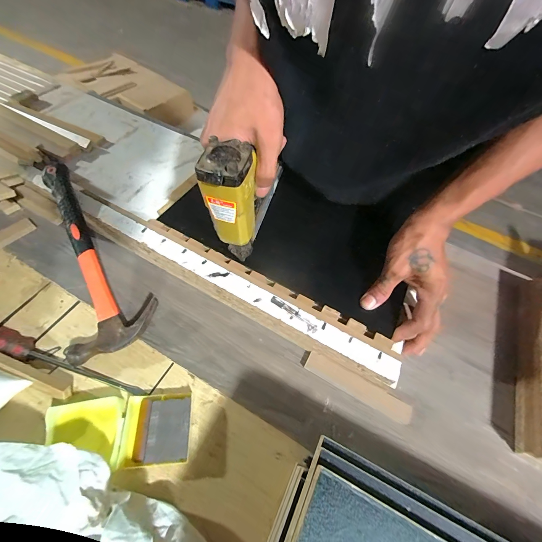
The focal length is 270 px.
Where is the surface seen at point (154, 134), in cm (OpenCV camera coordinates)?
(-22.1, -26.0, 51.7)

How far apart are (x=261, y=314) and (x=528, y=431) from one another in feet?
0.996

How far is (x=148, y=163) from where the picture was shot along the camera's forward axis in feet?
1.555

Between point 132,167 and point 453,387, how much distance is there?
22.18 inches

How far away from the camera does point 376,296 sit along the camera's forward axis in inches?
12.62

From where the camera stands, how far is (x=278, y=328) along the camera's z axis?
0.324m

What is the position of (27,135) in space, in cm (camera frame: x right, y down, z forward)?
(-54.8, -30.5, 61.2)

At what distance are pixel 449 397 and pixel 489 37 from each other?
33.0 centimetres

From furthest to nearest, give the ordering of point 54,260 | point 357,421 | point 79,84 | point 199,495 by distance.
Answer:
point 79,84
point 54,260
point 357,421
point 199,495

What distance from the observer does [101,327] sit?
1.006ft

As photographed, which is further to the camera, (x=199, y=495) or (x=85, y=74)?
(x=85, y=74)

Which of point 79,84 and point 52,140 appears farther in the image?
point 79,84

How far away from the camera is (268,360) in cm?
32.4

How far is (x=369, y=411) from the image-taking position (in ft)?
0.978

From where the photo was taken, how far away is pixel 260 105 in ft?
0.775

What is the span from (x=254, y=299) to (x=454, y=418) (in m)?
0.257

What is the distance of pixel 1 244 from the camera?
0.373 m

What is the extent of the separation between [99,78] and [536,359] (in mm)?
2339

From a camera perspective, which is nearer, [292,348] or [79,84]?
[292,348]

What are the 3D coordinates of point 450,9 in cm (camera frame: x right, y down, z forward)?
(10.2, -14.9, 15.5)

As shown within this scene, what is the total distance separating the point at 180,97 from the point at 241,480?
2.037 meters

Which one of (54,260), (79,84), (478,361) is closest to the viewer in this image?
(478,361)

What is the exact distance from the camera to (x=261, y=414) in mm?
293
